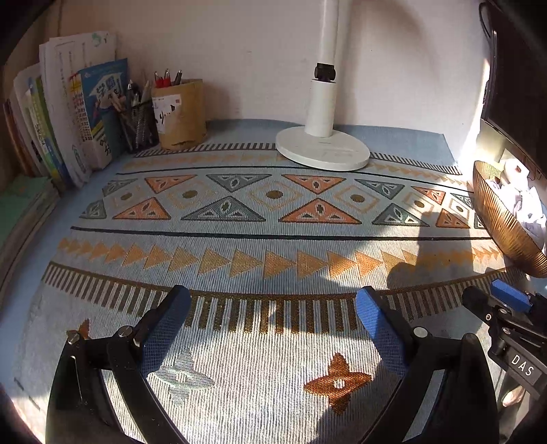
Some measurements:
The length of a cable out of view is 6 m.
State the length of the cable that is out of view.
6 m
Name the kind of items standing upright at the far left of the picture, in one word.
Books
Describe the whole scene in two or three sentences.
A desk or table surface is decorated with rows of triangles, stripes and other geometric shapes in orange, grey and brown. Books and containers of pens stand at the back left, a round white base with a post is at the back, and a woven basket sits at the right. Dark gripper fingers and part of a camera show along the lower edge and right side.
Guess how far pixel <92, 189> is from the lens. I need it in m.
about 0.25 m
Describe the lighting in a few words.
Bright light with soft shadows
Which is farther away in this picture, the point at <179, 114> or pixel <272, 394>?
the point at <179, 114>
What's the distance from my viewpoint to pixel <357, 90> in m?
about 0.33 m
